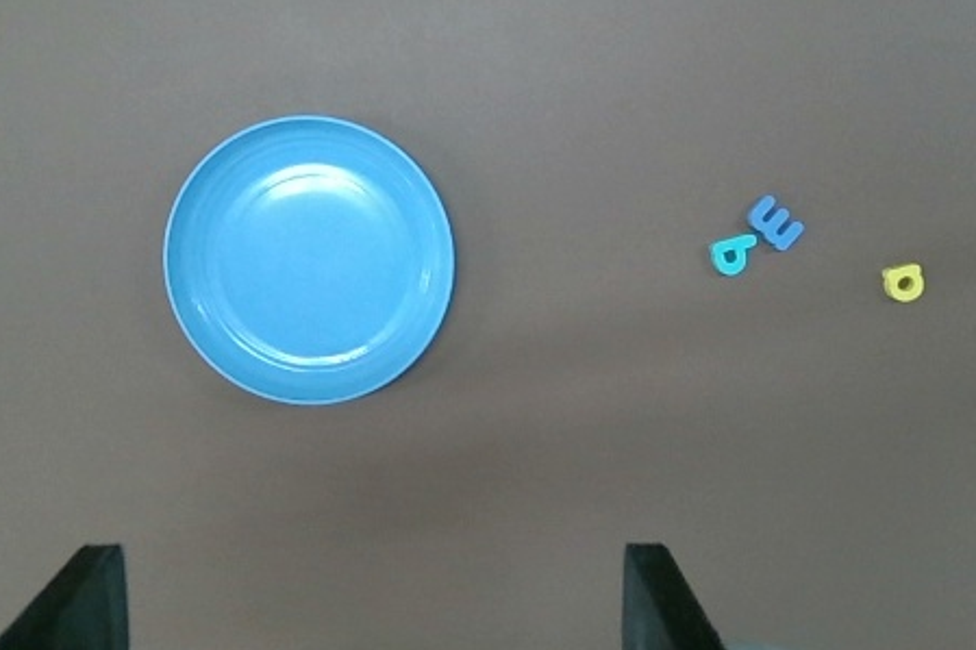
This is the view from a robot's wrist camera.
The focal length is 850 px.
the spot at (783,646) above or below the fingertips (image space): below
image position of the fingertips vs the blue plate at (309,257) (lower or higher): lower
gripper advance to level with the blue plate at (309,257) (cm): 43.0
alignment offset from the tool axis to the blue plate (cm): 7.5 to the left; 1.5 up
